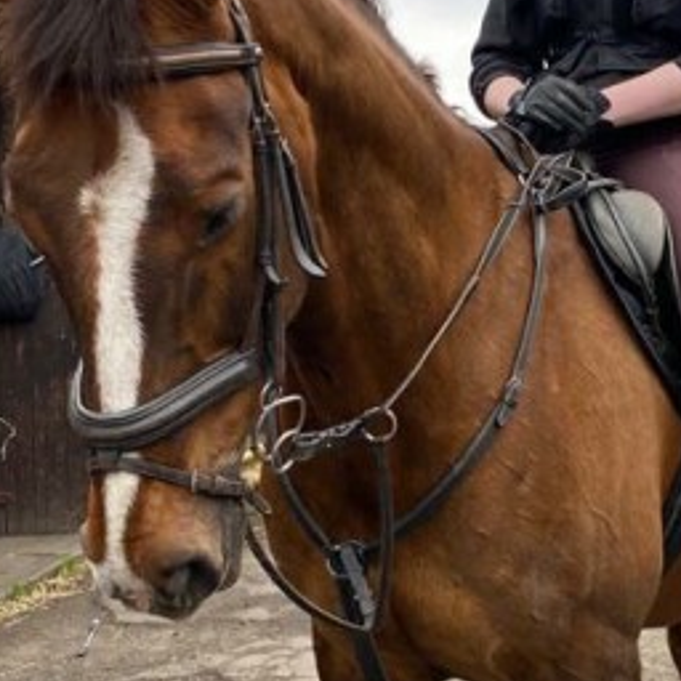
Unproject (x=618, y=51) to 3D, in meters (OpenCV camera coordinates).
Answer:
(0.58, -0.60, 2.64)

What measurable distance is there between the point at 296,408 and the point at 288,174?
402 mm

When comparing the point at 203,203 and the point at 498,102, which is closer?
the point at 203,203

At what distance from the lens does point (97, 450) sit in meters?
1.54

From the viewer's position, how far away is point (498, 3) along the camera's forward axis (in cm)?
292

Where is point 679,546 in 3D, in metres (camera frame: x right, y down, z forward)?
(0.69, 0.42, 2.49)

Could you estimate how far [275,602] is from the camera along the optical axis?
6.15m

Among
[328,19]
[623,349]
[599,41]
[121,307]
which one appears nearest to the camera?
[121,307]

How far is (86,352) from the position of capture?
1539 millimetres

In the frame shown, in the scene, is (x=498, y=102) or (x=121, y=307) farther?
(x=498, y=102)

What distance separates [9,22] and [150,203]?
31cm

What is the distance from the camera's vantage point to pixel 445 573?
2.01 metres

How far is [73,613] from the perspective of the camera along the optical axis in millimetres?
6144

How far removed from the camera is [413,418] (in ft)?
6.57

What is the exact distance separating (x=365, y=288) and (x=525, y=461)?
39 cm

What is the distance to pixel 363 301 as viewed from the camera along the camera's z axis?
194 cm

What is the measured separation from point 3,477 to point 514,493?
6.12 m

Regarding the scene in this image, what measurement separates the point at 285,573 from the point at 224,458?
720mm

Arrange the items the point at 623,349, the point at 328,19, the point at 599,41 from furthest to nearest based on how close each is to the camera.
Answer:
the point at 599,41 → the point at 623,349 → the point at 328,19

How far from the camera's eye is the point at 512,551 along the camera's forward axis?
1.99 meters

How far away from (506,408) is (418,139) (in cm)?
45

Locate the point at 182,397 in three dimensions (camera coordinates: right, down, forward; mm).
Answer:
(-184, 69, 1526)

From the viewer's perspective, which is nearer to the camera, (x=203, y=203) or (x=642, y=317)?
(x=203, y=203)
